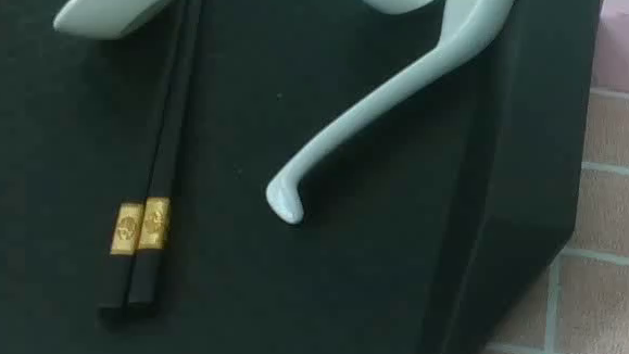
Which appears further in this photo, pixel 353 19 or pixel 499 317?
pixel 353 19

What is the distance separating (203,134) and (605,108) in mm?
151

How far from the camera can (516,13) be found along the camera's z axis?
37.2 centimetres

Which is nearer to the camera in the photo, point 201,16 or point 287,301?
point 287,301

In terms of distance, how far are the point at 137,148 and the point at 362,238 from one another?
8.8 centimetres

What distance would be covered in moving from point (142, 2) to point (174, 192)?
0.092 metres

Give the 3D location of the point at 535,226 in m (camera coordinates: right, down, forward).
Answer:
(0.065, 0.015, 0.288)

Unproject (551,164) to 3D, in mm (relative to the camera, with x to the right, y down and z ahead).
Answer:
(75, -4, 307)

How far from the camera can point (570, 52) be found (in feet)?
1.134

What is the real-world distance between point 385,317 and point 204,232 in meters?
0.066

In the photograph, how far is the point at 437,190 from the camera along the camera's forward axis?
33.3cm

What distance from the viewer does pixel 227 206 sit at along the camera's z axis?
0.330 metres

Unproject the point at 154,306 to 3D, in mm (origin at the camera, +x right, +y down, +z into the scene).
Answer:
(-48, 39, 303)

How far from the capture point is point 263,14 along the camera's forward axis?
40.3 cm

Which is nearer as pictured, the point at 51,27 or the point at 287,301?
the point at 287,301

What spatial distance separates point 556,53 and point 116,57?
16.7 centimetres

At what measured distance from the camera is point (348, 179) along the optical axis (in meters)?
0.337

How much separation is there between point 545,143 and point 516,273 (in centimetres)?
5.1

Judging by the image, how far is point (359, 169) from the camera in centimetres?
34.0

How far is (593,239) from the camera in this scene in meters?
0.321

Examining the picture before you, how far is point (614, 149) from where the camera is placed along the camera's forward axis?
35.2cm
